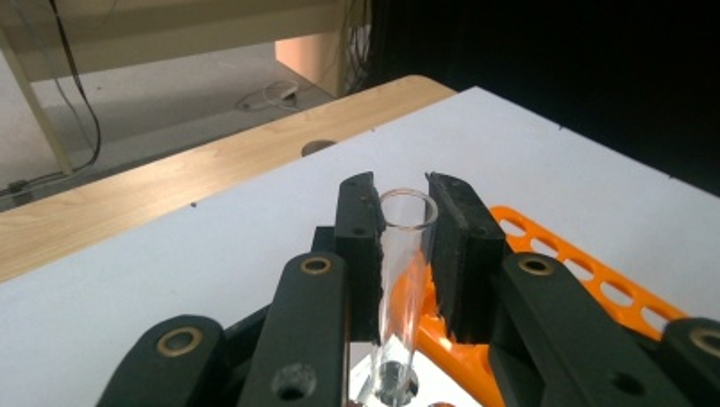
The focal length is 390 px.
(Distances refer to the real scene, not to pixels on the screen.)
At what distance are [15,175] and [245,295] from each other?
5.142ft

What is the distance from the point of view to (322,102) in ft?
6.12

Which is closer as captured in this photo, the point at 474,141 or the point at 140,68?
the point at 474,141

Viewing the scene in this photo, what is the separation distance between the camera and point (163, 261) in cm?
26.4

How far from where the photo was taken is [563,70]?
3.376 feet

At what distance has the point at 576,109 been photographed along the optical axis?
40.74 inches

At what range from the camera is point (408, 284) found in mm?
90

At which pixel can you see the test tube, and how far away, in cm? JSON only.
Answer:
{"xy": [404, 256], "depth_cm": 8.8}

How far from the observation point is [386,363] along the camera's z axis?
0.09 m

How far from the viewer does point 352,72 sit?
1758mm

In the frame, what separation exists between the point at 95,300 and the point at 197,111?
165.6cm

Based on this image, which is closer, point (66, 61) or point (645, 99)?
point (645, 99)

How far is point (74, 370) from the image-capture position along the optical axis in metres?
0.20

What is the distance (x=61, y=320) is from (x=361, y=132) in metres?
0.30

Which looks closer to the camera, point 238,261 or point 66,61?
point 238,261

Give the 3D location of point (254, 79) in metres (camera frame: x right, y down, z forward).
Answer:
(-0.551, -0.651, 2.019)

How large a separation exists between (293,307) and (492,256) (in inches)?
1.62

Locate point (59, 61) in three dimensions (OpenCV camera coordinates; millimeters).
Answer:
(-895, -424, 1142)
